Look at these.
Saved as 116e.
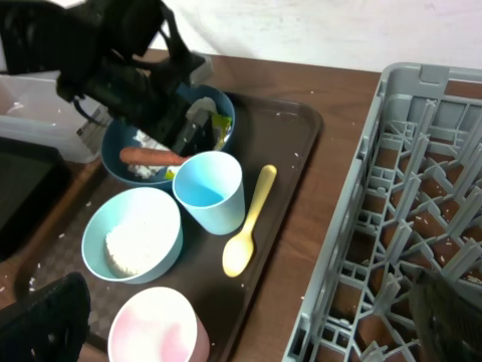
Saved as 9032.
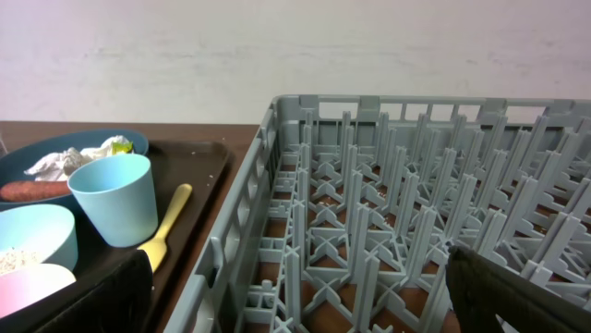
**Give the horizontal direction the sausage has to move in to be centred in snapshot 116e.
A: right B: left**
A

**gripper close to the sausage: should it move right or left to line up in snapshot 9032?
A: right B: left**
B

